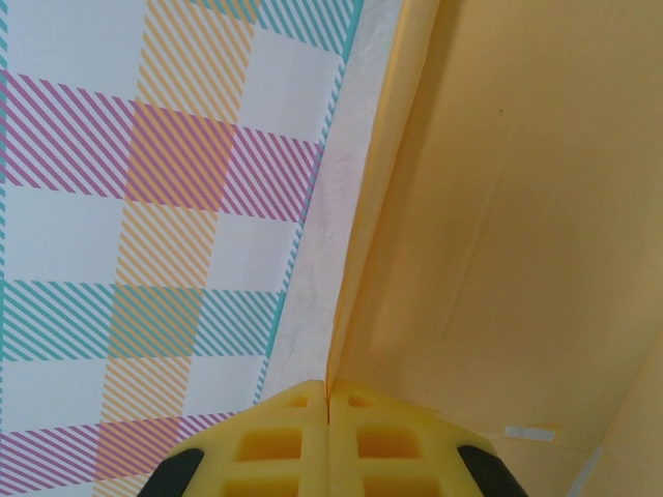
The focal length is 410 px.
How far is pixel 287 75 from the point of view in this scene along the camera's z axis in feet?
1.259

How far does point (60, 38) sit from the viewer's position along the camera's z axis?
307mm

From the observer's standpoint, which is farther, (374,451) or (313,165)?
(313,165)

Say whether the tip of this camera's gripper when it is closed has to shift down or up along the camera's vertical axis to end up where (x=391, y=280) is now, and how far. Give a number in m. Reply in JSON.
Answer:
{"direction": "up", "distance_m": 0.027}

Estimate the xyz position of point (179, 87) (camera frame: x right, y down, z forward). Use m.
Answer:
(-0.127, -0.142, 0.352)

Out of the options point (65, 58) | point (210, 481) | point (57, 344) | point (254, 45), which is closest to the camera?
point (210, 481)

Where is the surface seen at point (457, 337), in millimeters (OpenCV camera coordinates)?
(38, 25, 117)

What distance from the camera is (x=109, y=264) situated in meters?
0.388

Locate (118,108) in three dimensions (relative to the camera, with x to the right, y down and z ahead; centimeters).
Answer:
(-17.5, -12.0, 34.0)

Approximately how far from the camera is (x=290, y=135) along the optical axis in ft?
1.338

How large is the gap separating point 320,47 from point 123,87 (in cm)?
18.0

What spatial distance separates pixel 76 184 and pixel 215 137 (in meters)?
0.128

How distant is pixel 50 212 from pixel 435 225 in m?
0.366

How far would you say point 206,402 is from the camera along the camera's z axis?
498mm

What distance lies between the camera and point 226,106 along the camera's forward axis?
374 mm

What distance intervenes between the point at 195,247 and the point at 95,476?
12.26 inches

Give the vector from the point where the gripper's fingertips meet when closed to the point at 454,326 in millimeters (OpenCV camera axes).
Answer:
(36, -13, 23)

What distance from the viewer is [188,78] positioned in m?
0.352

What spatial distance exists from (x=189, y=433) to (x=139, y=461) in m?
0.065

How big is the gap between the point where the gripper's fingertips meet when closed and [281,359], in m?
0.353

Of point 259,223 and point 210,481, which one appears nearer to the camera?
point 210,481

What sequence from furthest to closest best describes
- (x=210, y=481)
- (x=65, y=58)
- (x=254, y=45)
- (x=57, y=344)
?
(x=57, y=344), (x=254, y=45), (x=65, y=58), (x=210, y=481)

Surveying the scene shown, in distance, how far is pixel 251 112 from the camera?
0.384 m

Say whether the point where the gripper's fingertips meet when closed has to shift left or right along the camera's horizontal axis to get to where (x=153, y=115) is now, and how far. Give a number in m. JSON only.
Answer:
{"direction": "left", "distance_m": 0.151}

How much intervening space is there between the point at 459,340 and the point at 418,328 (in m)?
0.016

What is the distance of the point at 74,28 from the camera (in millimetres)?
308
